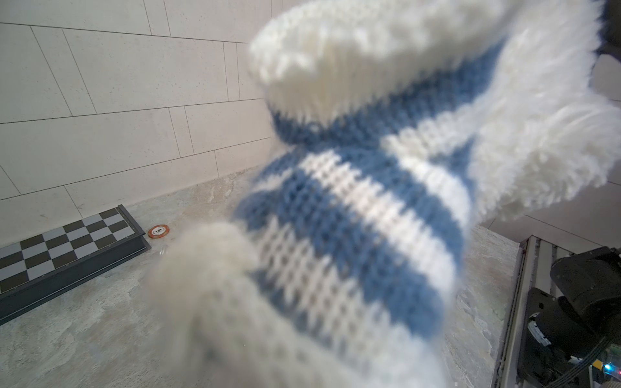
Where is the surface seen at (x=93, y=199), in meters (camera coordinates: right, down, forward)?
(-0.477, -0.016, 0.500)

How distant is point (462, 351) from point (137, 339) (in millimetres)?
483

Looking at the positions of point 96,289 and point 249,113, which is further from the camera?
point 249,113

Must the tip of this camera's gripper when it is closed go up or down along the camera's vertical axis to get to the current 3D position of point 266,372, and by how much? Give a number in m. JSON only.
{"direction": "up", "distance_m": 0.016}

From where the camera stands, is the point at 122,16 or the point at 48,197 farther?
the point at 48,197

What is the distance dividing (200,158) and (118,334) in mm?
446

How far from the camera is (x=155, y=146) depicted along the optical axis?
546 millimetres

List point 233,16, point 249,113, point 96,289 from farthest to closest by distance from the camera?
point 249,113 > point 233,16 > point 96,289

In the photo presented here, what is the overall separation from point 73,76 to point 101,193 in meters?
0.23

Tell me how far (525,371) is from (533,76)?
16.89 inches

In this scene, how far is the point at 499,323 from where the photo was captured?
0.37 meters

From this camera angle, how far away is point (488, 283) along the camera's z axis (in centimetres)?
43.9

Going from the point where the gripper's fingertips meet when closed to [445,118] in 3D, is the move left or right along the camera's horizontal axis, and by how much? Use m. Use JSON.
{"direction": "right", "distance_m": 0.034}

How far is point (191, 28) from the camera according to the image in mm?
497

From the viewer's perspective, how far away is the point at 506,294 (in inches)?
16.69

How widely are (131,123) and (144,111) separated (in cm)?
3.9

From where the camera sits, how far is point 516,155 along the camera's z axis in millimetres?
80

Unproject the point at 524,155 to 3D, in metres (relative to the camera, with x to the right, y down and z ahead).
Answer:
(0.085, -0.018, 0.082)

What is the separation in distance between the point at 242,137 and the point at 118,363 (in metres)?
0.58

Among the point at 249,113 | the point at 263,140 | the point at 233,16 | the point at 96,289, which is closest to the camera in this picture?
the point at 96,289

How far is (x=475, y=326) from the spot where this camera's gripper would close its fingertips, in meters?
0.43

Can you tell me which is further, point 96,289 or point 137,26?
point 137,26

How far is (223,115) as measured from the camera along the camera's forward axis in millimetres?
633

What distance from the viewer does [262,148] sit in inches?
30.53

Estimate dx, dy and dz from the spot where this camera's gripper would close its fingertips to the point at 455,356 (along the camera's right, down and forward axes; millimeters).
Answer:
(237, 160, 232)

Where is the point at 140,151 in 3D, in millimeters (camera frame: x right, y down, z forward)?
(-389, -126, 528)

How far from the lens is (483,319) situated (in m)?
0.38
